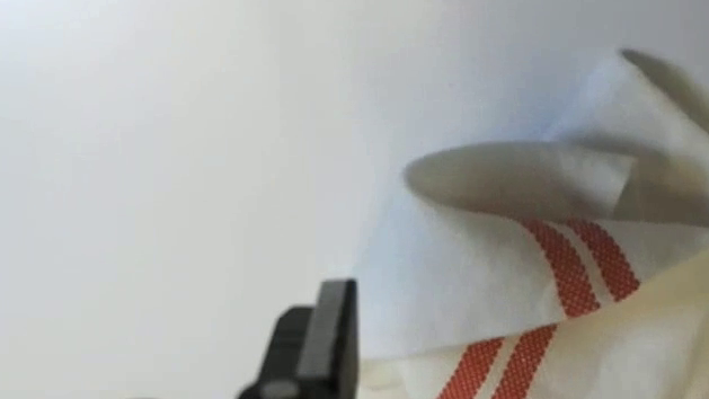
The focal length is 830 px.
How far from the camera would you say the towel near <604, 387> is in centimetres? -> 24.7
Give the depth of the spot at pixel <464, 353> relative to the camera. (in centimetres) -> 25.2
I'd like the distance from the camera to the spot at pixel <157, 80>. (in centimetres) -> 31.1
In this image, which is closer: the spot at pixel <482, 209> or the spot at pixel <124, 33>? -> spot at pixel <482, 209>
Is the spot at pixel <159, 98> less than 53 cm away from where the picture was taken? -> yes
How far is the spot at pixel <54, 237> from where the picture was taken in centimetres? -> 34.3
